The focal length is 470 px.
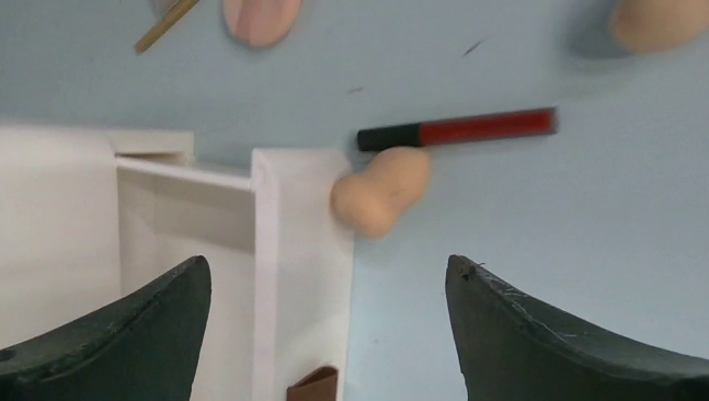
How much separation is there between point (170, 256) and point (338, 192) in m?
0.187

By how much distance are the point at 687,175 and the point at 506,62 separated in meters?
0.093

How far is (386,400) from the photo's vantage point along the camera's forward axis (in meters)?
0.290

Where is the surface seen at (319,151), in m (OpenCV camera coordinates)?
(-0.020, -0.028, 0.270)

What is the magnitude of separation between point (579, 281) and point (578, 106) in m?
0.083

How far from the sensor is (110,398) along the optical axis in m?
0.079

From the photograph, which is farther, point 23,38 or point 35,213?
point 23,38

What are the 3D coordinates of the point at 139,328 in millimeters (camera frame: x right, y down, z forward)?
(-43, 26, 92)

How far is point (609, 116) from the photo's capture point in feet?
0.713

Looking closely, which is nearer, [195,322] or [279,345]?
[195,322]

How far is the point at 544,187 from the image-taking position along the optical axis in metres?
0.234

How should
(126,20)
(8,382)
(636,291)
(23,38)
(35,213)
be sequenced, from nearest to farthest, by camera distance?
1. (8,382)
2. (636,291)
3. (35,213)
4. (126,20)
5. (23,38)

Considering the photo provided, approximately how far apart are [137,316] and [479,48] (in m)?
0.209

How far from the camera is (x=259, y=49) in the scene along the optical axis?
0.310m

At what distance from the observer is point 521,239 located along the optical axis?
0.241 metres

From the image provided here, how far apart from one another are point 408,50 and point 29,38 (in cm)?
40.3

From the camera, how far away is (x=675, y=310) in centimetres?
21.3

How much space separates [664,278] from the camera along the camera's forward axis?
0.701 ft

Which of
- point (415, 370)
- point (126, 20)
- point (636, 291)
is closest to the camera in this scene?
point (636, 291)

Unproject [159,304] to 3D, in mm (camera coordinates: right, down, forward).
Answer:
(-44, 23, 102)

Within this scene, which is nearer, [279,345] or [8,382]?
[8,382]

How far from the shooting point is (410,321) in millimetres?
276

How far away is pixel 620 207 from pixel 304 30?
0.200 m
